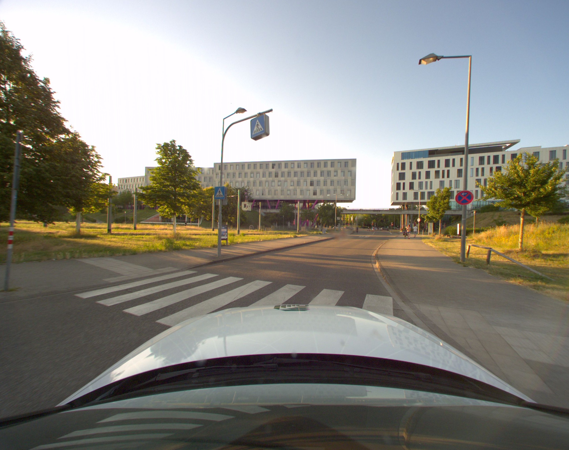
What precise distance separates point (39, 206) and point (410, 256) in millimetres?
21569

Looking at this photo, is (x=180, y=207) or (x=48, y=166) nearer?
(x=48, y=166)

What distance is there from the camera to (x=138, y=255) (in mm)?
9235

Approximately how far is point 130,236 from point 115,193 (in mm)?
4139

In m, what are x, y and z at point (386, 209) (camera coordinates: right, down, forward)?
(30.44, -4.40, 65.78)

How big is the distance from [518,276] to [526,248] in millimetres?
8214

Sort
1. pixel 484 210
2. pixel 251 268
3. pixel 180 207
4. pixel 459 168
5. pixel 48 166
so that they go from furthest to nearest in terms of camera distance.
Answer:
pixel 459 168 > pixel 484 210 > pixel 180 207 > pixel 48 166 > pixel 251 268

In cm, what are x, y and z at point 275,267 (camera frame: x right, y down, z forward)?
(-48, 159, 779)

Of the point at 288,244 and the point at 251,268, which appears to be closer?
the point at 251,268

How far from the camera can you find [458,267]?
726cm

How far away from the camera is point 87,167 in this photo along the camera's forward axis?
13.3 m

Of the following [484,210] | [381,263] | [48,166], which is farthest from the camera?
[484,210]

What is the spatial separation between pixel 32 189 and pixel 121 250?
6.01 meters

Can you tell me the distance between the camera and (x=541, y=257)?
9.98 metres

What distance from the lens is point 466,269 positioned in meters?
6.87

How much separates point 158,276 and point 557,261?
15632mm

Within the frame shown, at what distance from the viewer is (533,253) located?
416 inches

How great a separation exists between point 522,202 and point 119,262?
1900cm

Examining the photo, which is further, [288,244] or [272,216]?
[272,216]

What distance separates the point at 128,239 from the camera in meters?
17.0

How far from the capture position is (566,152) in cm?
5898

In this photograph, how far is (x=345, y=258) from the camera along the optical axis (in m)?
9.85

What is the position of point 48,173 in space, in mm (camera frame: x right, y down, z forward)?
(-11502, -2359, 10190)
